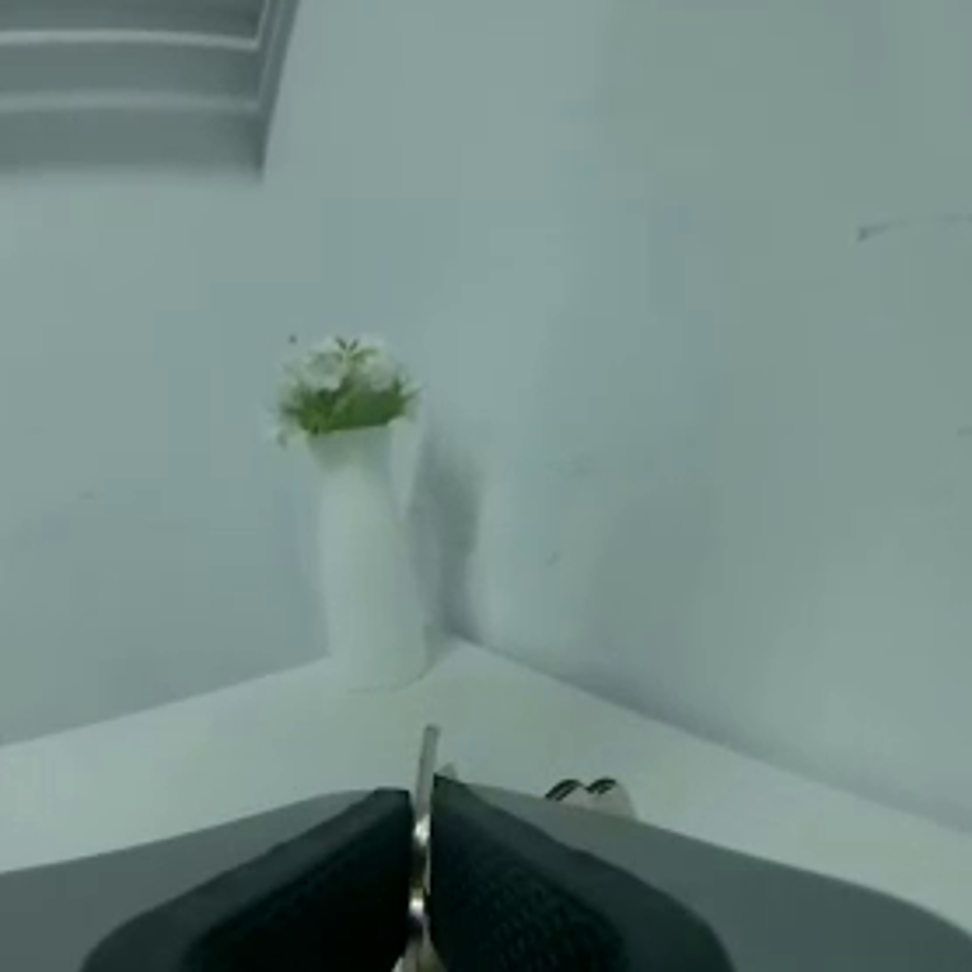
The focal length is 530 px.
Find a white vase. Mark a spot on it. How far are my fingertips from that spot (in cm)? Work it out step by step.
Where the fingertips would meet: pixel (404, 779), depth ≈ 10.7 cm
White vase: pixel (368, 582), depth ≈ 44.9 cm
Forward = object depth - fingertip depth = 44.9 - 10.7 = 34.2 cm
Right of the fingertips ≈ -5.2 cm
Down from the fingertips ≈ -0.9 cm
Distance = sqrt(forward^2 + right^2 + down^2) = sqrt(34.2^2 + (-5.2)^2 + (-0.9)^2) = 34.6 cm
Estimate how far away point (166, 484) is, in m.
0.907
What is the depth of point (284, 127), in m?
0.773
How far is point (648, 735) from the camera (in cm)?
34.8
